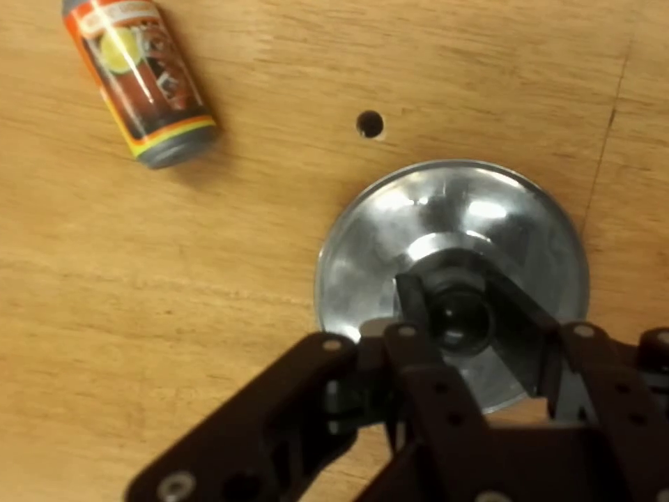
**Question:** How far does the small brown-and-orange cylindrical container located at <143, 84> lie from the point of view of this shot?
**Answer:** About 16.4 centimetres.

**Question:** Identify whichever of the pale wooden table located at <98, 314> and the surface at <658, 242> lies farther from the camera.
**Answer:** The pale wooden table located at <98, 314> is further.

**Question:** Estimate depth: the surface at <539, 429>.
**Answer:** Estimated at 9.3 centimetres.

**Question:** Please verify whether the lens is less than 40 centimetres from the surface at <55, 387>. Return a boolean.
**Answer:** True

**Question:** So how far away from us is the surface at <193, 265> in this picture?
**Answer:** 20.5 centimetres, roughly.

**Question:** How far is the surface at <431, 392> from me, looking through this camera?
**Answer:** I'd say 9.4 centimetres.

